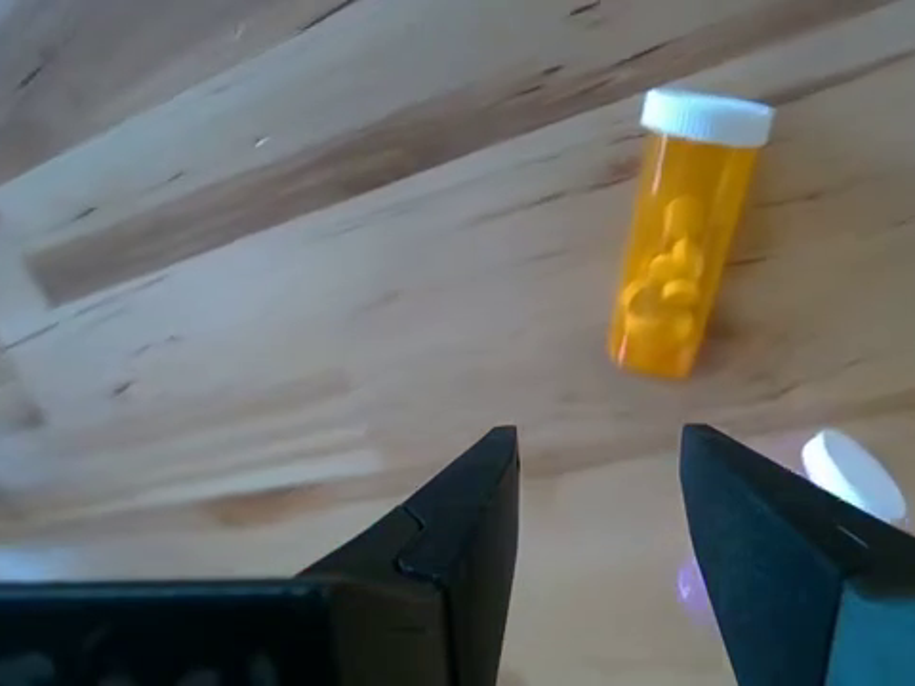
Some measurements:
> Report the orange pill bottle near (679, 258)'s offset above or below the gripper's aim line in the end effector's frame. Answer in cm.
up 2.4
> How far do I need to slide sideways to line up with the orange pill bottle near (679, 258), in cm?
right 1.9
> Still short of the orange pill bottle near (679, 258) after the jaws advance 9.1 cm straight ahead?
No
